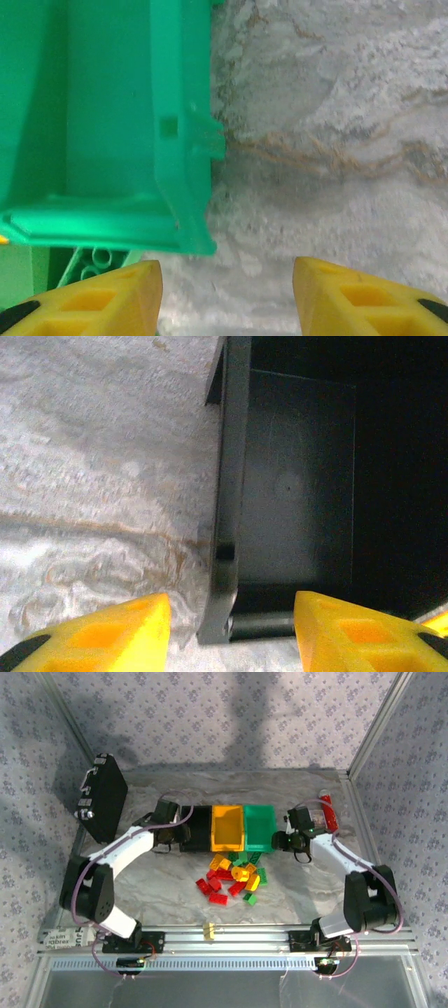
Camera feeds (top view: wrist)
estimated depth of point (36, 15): 14.1 centimetres
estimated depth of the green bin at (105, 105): 17.4 centimetres
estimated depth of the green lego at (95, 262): 15.8 centimetres
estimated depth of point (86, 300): 7.1 centimetres
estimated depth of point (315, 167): 15.2 centimetres
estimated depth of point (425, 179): 14.0 centimetres
